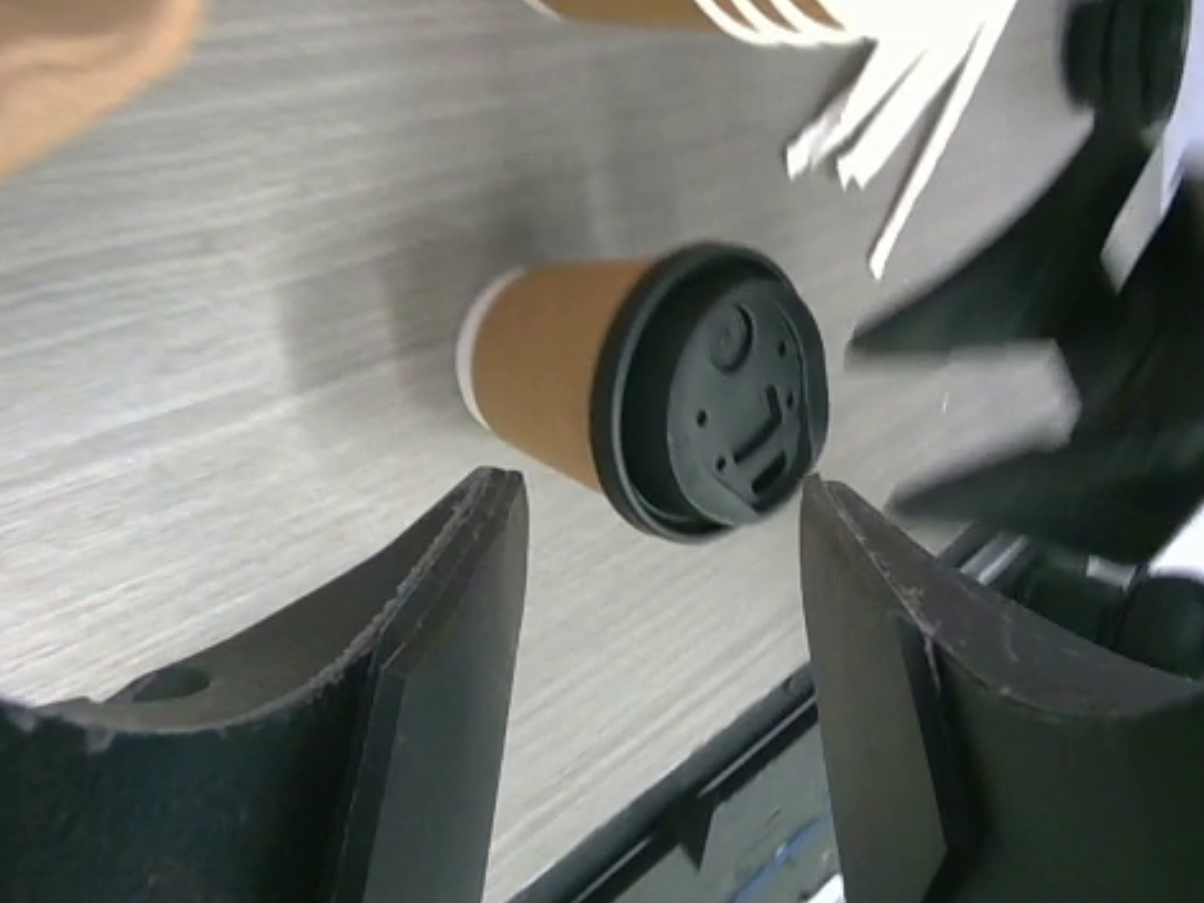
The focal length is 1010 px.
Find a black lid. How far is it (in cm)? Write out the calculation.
Location: (711, 384)
Edges: (709, 246), (709, 535)
Size in pixels = 535 - 246 = 289 px
Real size ≈ 8.4 cm
Depth = focal length · real size / size in pixels = 1010 · 8.4 / 289 = 29.4 cm
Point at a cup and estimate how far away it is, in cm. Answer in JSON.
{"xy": [660, 379], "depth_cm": 26.5}
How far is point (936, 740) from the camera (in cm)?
7.6
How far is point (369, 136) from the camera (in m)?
0.300
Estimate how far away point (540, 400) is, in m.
0.290
